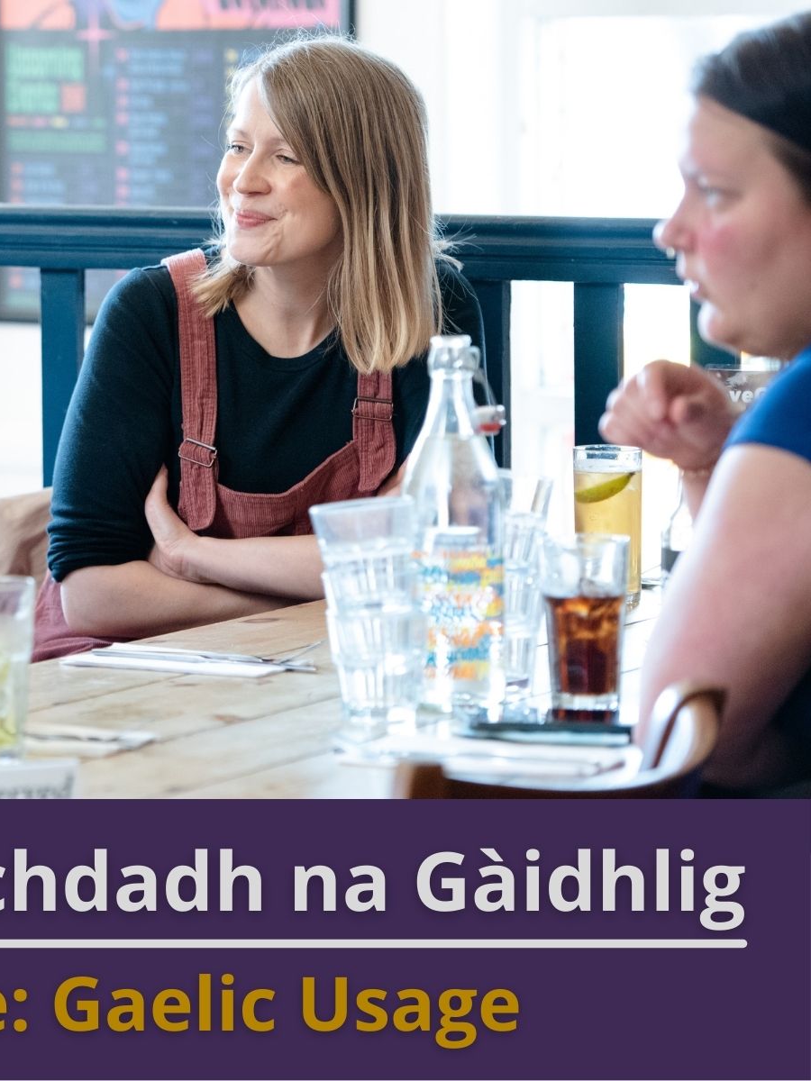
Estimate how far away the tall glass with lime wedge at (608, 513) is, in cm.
397.4
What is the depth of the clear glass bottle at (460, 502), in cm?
362.8
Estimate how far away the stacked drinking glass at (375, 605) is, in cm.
354.5
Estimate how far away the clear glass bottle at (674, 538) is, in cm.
398.7
